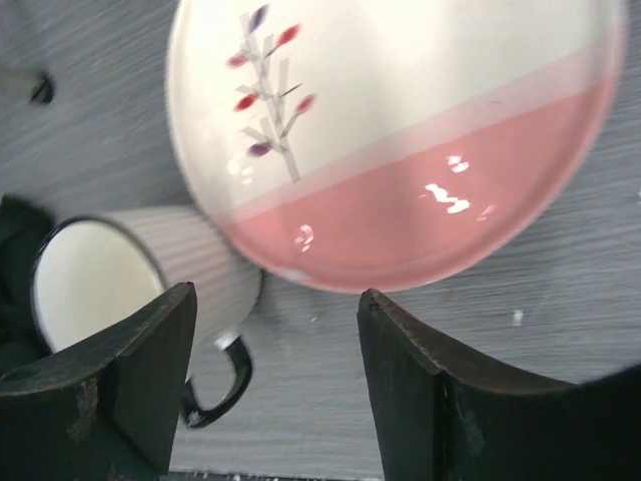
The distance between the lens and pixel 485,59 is 188 mm.
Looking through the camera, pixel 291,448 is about 283 mm away.
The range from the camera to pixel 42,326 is 207 mm.
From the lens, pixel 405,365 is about 97 mm away.
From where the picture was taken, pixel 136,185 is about 291 mm away.
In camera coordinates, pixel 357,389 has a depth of 262 mm.
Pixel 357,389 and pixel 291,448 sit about 66 mm from each other.
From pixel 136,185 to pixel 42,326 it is 117 mm.
